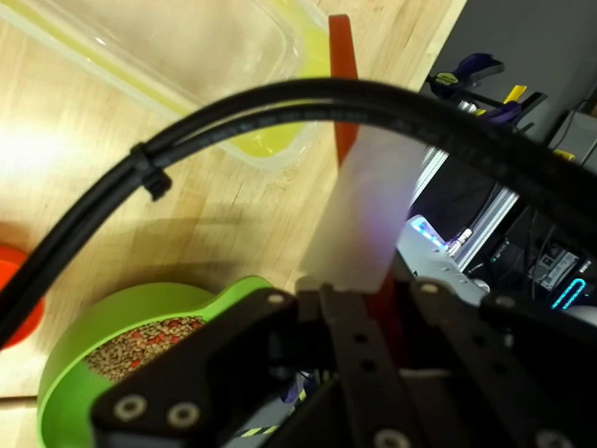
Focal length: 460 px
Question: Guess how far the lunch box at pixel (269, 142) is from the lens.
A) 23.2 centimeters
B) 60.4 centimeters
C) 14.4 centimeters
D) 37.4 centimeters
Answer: D

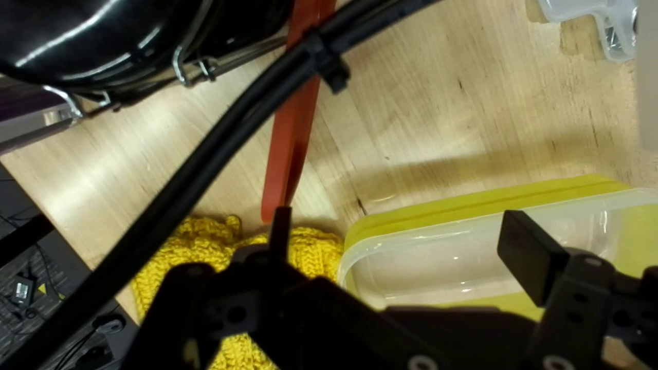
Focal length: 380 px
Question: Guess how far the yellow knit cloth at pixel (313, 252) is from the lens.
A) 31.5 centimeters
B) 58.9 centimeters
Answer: A

